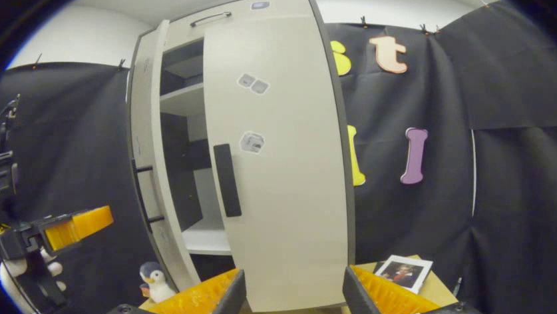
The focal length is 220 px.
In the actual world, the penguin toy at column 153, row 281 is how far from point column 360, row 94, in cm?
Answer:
125.1
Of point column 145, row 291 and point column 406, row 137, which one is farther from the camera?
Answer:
point column 406, row 137
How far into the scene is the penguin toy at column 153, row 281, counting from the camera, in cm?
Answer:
54.5
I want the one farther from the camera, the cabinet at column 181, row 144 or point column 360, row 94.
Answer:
point column 360, row 94
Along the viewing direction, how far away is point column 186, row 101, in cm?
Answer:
54.9
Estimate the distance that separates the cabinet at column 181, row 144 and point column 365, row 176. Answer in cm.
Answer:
77.8
